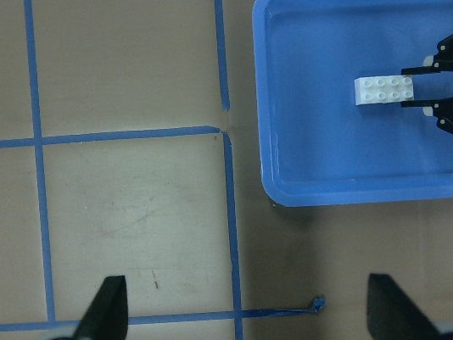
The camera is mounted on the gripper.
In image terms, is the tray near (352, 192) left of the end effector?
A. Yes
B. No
B.
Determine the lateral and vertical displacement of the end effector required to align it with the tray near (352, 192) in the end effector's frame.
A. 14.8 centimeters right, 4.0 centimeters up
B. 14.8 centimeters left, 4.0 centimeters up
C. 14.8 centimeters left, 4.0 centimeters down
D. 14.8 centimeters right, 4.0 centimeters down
D.
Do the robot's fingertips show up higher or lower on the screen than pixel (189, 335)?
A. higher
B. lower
A.
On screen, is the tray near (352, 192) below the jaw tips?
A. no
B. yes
A.
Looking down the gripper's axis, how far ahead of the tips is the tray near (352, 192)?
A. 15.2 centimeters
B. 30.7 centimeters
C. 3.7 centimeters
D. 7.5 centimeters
B.
